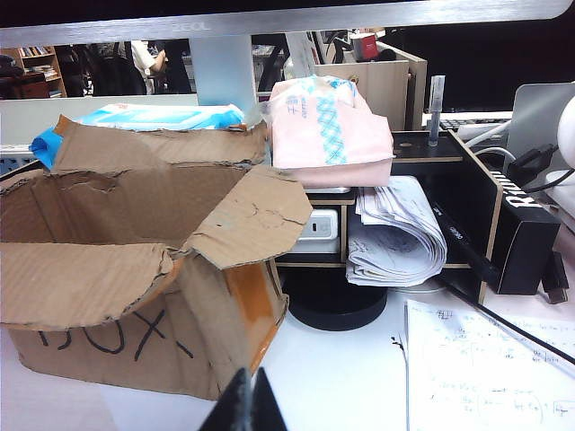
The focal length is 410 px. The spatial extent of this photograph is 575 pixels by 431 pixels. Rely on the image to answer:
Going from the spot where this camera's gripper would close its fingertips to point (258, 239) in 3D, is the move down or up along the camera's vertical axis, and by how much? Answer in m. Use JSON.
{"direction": "up", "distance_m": 0.023}

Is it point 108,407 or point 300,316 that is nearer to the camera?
point 108,407

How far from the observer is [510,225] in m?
0.381

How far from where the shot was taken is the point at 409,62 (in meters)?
0.516

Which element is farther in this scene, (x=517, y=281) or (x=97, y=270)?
(x=517, y=281)

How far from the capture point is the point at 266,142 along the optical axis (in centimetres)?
34.1

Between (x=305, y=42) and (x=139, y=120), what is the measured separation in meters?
0.269

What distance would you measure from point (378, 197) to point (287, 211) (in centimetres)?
11.9

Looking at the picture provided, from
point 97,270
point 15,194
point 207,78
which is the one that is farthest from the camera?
point 207,78

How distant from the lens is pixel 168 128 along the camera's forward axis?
1.279 ft

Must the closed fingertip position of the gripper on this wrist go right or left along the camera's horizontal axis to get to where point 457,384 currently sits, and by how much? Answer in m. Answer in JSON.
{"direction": "right", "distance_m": 0.132}

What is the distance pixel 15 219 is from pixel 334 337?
0.930 ft

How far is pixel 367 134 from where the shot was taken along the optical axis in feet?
1.153

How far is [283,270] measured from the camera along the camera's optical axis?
422 millimetres

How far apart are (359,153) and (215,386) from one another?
0.700 ft

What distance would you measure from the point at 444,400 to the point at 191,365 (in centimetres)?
18.1

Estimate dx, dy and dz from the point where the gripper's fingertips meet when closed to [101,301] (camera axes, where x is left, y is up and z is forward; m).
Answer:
(0.086, -0.006, 0.108)

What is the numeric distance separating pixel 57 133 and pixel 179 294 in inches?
9.54

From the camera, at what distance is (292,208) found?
269 millimetres

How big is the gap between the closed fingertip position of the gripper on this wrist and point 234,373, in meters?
0.214

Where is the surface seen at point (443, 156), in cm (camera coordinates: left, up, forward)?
(-16.2, 6.2, 43.9)

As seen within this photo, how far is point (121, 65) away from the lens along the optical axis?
2.616 meters

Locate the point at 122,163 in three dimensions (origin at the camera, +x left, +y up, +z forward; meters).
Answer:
(0.148, 0.044, 0.356)

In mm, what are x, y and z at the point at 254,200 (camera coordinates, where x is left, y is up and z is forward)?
(25, 9, 272)

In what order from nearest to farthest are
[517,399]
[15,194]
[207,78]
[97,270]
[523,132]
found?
1. [97,270]
2. [517,399]
3. [15,194]
4. [207,78]
5. [523,132]

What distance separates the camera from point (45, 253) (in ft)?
0.791

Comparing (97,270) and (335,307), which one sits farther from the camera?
(335,307)
